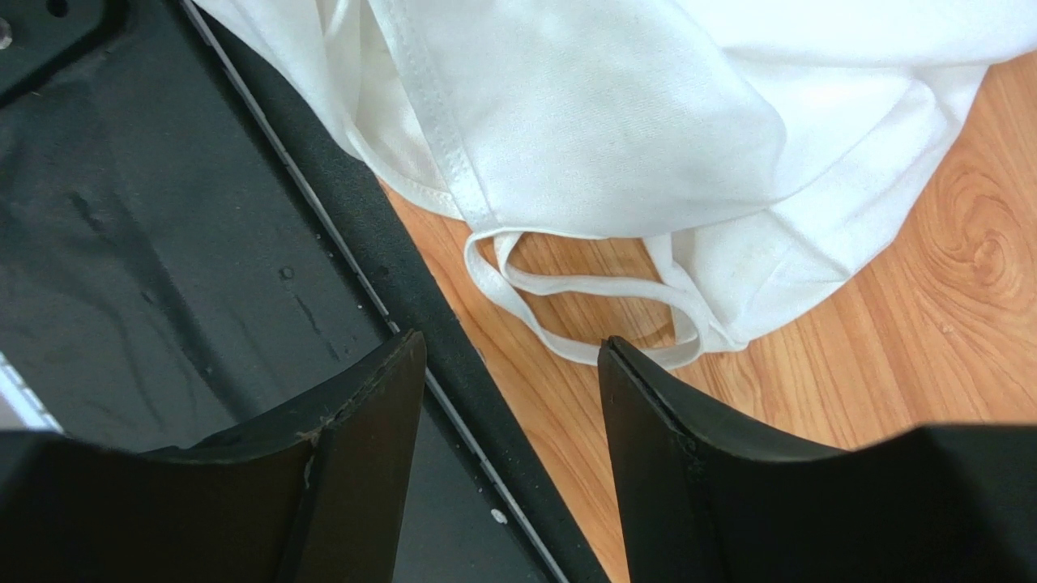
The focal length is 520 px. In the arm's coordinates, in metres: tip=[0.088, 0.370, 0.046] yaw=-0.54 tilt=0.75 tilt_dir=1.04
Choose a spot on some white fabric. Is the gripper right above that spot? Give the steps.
White fabric: pixel (732, 128)
Spot straight below the gripper: (512, 327)
Gap right in the image ~ 0.054 m
Gap up in the image ~ 0.057 m
Image right, in the arm's axes = (cos(yaw), sin(yaw)) = (cos(-0.54), sin(-0.54)) = (0.858, -0.514)
Image up, in the arm's axes = (-sin(yaw), cos(yaw)) = (0.514, 0.858)
Move = gap right * image right + gap up * image up = 0.054 * (0.858, -0.514) + 0.057 * (0.514, 0.858) = (0.076, 0.021) m
Target = tip + move = (0.088, 0.370) + (0.076, 0.021) = (0.164, 0.391) m
Length of the move = sqrt(0.076**2 + 0.021**2) = 0.079 m
Lined up (within 0.02 m)? 0.079 >= 0.02, so no
